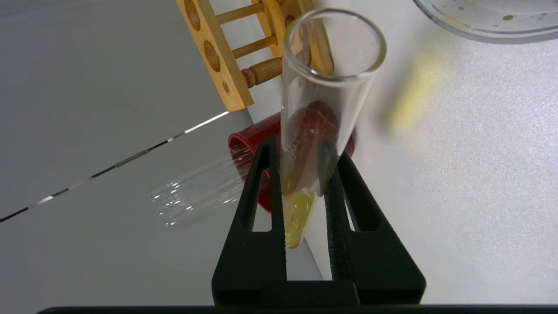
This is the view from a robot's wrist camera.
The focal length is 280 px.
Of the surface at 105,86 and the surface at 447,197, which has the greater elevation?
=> The surface at 105,86.
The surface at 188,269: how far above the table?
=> 18.5 centimetres.
